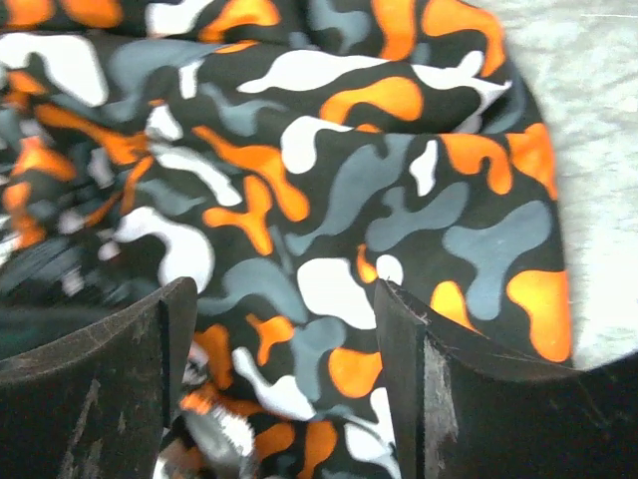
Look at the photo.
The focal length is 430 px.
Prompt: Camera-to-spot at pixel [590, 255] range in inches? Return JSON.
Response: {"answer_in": 8.5}

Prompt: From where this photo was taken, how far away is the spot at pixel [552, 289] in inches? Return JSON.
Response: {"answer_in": 7.8}

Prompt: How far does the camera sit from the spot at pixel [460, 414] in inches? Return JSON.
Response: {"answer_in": 2.9}

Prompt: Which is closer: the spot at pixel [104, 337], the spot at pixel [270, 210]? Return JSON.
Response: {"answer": "spot at pixel [104, 337]"}

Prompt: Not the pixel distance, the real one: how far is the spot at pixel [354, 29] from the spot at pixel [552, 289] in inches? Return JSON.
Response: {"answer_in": 6.1}

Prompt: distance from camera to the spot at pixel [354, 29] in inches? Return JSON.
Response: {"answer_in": 8.4}

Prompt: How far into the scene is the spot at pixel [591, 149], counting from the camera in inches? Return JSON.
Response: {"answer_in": 8.2}

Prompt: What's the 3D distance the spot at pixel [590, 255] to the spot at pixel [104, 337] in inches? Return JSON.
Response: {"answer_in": 8.6}

